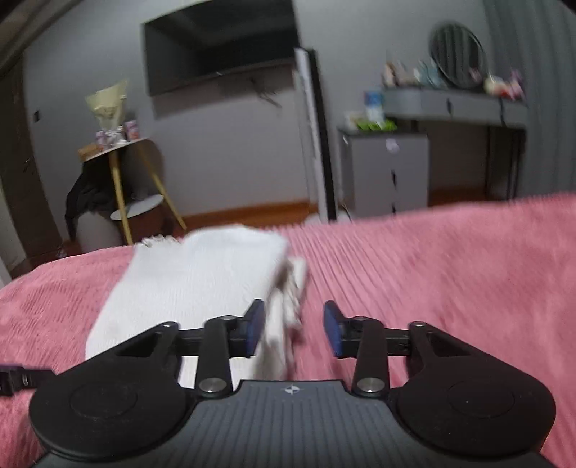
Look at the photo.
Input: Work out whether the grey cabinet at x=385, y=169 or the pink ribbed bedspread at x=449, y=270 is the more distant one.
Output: The grey cabinet
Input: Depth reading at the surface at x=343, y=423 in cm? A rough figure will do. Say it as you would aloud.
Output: Five centimetres
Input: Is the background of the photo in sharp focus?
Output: No, the background looks soft and blurry.
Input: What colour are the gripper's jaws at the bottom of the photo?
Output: The gripper's jaws are black.
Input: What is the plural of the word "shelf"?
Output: The plural of "shelf" is "shelves".
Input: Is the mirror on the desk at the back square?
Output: No, the mirror is round.
